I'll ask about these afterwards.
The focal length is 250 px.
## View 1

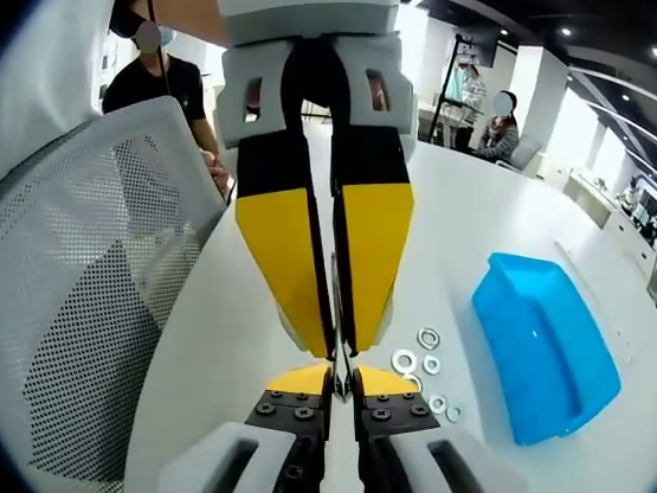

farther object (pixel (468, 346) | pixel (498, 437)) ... pixel (468, 346)
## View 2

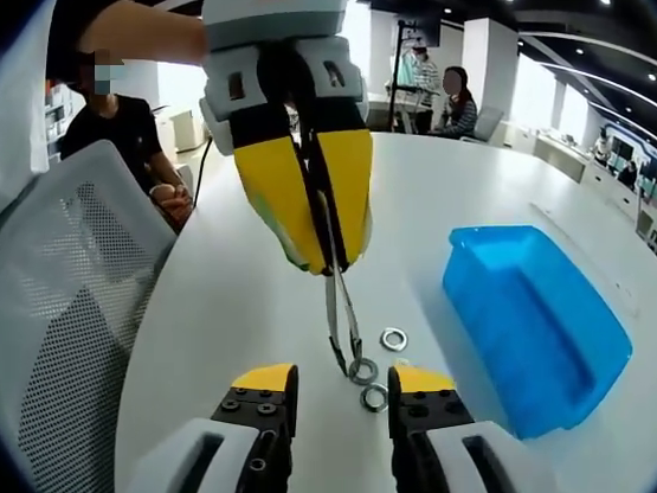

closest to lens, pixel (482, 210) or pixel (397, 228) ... pixel (397, 228)
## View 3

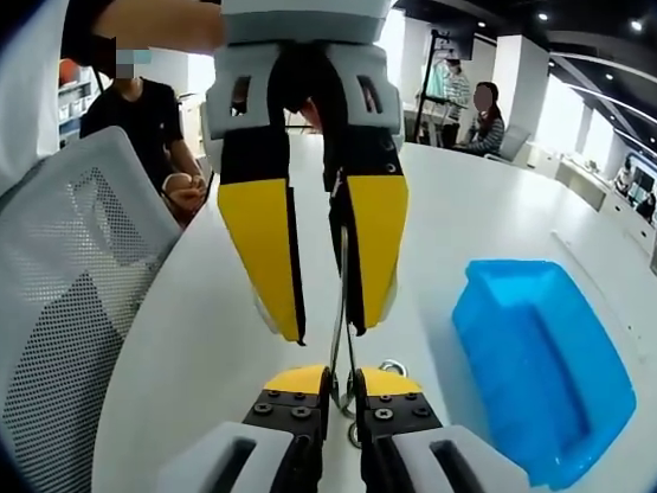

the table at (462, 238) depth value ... 27.5 cm
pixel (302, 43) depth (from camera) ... 8.7 cm
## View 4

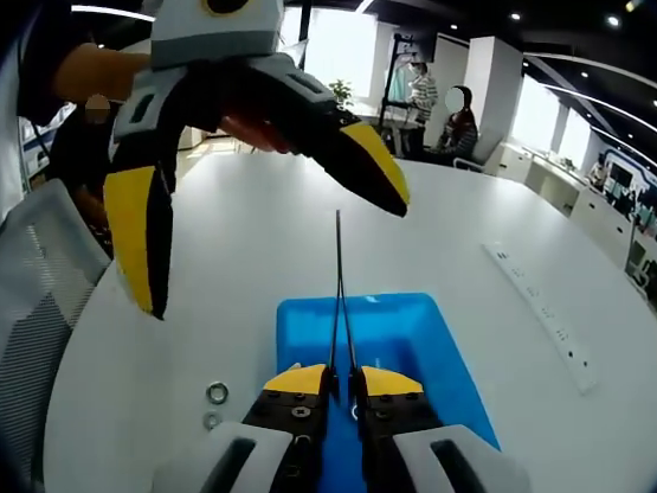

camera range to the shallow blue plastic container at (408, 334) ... 20.2 cm
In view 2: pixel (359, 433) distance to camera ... 11.2 cm
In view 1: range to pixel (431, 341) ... 17.4 cm
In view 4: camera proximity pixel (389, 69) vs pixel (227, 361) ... pixel (227, 361)
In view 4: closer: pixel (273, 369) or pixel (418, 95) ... pixel (273, 369)
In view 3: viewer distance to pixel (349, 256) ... 7.6 cm
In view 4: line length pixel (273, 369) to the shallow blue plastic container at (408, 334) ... 11.9 cm
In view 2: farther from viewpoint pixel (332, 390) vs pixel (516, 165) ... pixel (516, 165)
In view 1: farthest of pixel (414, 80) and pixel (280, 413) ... pixel (414, 80)
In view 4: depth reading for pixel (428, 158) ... 194.7 cm
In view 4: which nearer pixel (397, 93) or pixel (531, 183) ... pixel (397, 93)
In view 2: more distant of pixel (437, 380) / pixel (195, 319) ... pixel (195, 319)
